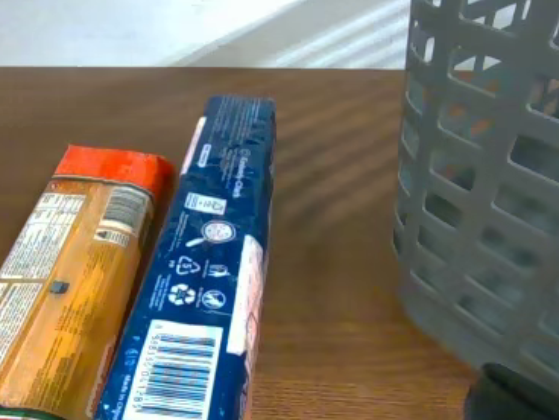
**From the camera's point of view, which is nearer: the point at (x=63, y=137) or the blue box at (x=204, y=280)?
A: the blue box at (x=204, y=280) B: the point at (x=63, y=137)**
A

**From the camera's point of view, which is nearer: the point at (x=82, y=101) or the orange-red pasta pack at (x=52, y=311)?
A: the orange-red pasta pack at (x=52, y=311) B: the point at (x=82, y=101)**
A

**From the camera's point of view, which is nearer: the point at (x=9, y=230) or the point at (x=142, y=101)?
A: the point at (x=9, y=230) B: the point at (x=142, y=101)**
A

**From the camera's point of view, which is nearer: the point at (x=233, y=69) or the point at (x=90, y=315)?
A: the point at (x=90, y=315) B: the point at (x=233, y=69)**
A

**How far into the scene is the point at (x=31, y=344), counting from the camera?
A: 24cm B: 16cm C: 7cm D: 11cm**
A

**Determine the distance from the point at (x=233, y=69) to the orange-red pasta pack at (x=52, y=311).
A: 42cm B: 28cm**
A

**How far is the blue box at (x=204, y=280) away from the point at (x=90, y=315)?
A: 13cm B: 22cm C: 8cm**
C

